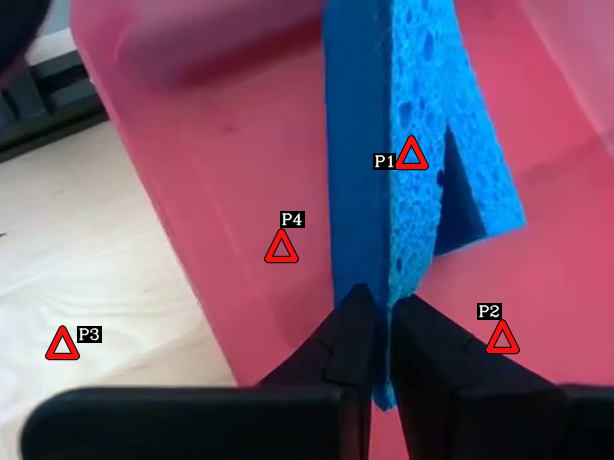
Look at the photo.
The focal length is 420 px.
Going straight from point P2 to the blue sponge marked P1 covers 110 mm.
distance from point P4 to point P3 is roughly 91 mm
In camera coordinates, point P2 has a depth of 162 mm.
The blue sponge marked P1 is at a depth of 90 mm.
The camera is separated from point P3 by 165 mm.
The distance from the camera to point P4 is 170 mm.
